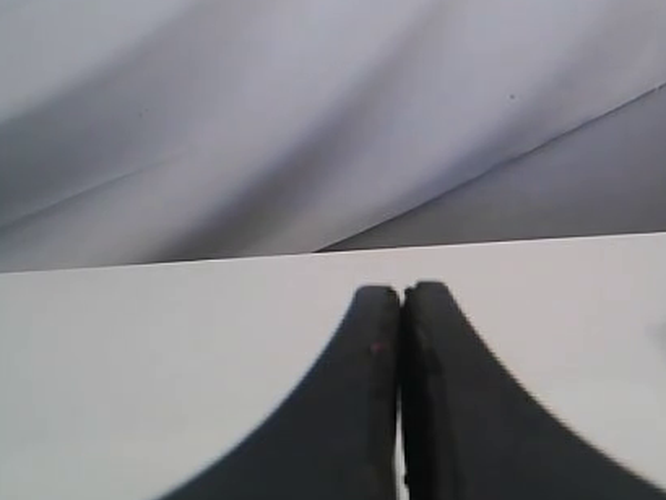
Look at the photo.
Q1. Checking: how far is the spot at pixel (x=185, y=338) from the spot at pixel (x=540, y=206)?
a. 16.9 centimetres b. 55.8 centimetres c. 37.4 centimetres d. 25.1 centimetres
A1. b

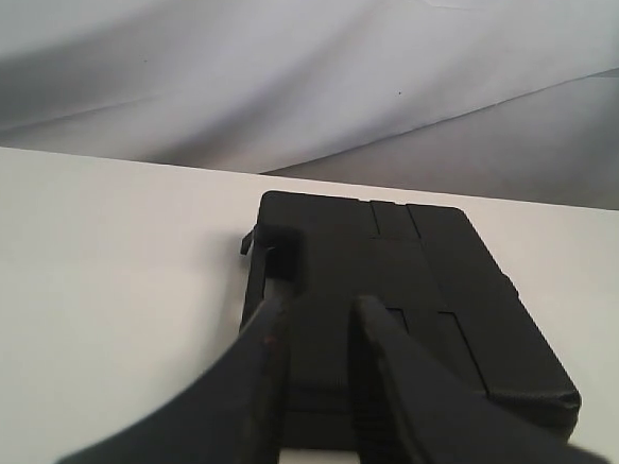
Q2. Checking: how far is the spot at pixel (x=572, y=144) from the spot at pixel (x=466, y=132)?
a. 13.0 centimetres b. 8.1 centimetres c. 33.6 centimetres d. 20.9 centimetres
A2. d

